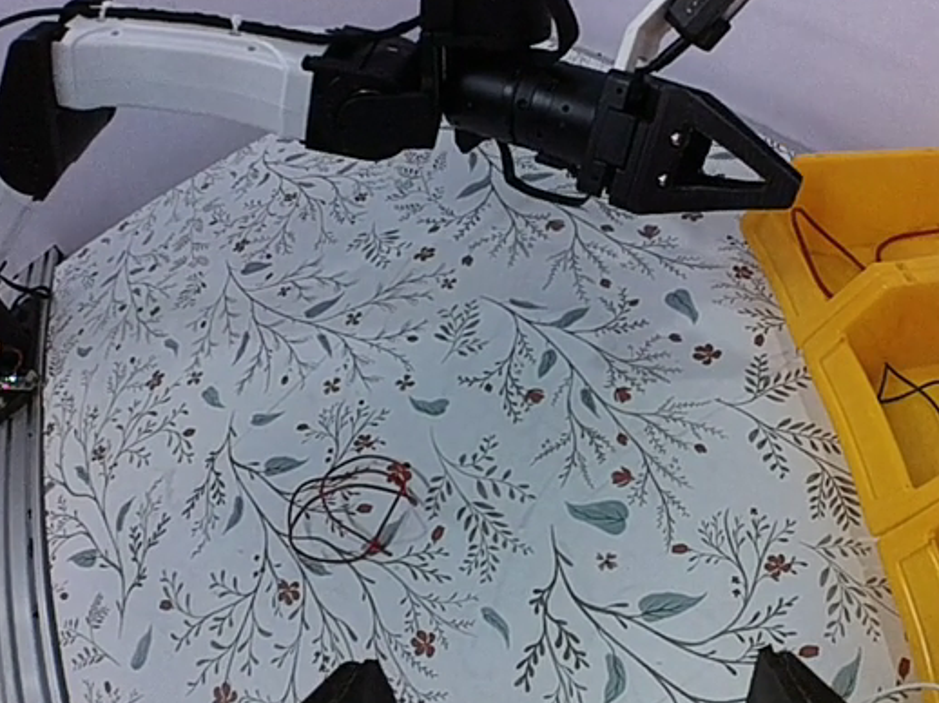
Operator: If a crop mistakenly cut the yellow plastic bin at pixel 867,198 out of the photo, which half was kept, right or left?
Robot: Left
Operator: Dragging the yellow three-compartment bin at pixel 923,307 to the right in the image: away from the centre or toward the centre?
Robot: Away from the centre
